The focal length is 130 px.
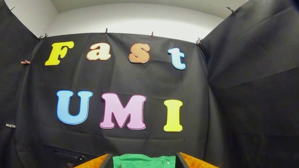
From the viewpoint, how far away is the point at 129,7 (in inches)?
72.08

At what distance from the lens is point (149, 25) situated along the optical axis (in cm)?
159.1

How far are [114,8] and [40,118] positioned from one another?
6.789ft

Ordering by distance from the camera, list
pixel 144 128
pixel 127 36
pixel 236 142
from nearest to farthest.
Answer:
1. pixel 236 142
2. pixel 144 128
3. pixel 127 36

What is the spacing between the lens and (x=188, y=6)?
1.994m

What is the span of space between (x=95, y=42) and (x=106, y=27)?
1.552ft

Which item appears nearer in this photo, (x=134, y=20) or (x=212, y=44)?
(x=212, y=44)

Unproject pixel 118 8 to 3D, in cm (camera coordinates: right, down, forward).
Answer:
(-49.6, -148.5, 179.1)

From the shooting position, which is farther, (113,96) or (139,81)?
(139,81)

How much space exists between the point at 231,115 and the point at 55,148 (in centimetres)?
110.8

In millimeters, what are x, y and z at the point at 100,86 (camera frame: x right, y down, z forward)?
(-395, 9, 1003)

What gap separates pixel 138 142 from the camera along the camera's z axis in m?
0.849

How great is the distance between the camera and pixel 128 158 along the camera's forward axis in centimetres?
37.4

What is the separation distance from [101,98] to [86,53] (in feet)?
1.799

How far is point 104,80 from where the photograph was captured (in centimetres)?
103.1

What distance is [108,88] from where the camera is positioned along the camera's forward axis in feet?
3.291

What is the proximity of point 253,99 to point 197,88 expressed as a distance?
0.566 metres

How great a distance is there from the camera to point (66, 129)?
0.781 metres

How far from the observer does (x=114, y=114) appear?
914 mm

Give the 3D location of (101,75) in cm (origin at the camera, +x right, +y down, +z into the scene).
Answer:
(-40.1, -8.7, 104.7)

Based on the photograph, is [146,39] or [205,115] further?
[146,39]

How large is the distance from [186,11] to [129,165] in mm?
2620

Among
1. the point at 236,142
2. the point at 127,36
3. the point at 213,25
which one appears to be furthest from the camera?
the point at 213,25
